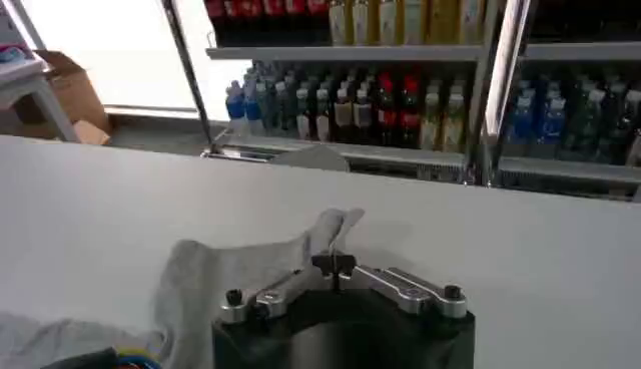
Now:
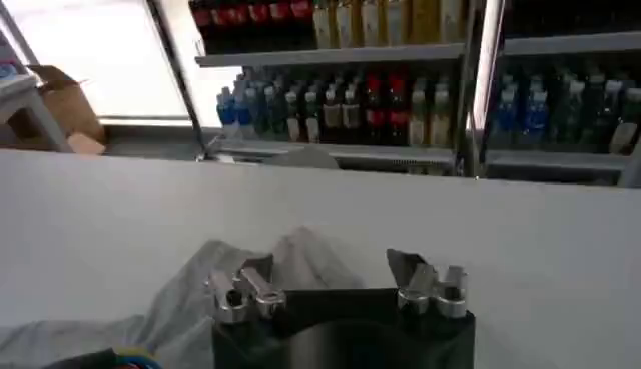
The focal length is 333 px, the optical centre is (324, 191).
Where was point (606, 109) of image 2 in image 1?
[625, 120]
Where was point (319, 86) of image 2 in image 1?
[331, 84]
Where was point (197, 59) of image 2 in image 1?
[208, 51]
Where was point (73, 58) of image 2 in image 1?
[81, 45]
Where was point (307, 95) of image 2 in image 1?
[319, 92]
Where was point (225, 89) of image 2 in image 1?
[235, 83]
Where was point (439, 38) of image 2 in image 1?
[457, 39]
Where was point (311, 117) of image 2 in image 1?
[322, 115]
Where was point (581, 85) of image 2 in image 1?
[601, 94]
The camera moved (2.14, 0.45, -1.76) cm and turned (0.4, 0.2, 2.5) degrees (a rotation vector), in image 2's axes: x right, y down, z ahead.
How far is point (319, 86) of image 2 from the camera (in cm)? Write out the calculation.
In image 1: (331, 84)
Lens distortion: small
With the camera's turn undone = (331, 84) rotated by (-0.4, -0.2, -2.5) degrees = (325, 86)
Parallax in x = 325 − 319 = 6 px, too small to triangulate
Depth by eye ≈ 119.9 cm
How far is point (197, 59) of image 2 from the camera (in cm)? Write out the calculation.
In image 1: (208, 51)
Lens distortion: small
With the camera's turn undone = (208, 51) rotated by (-0.4, -0.2, -2.5) degrees = (201, 59)
Parallax in x = 201 − 197 = 4 px, too small to triangulate
Depth by eye ≈ 118.2 cm
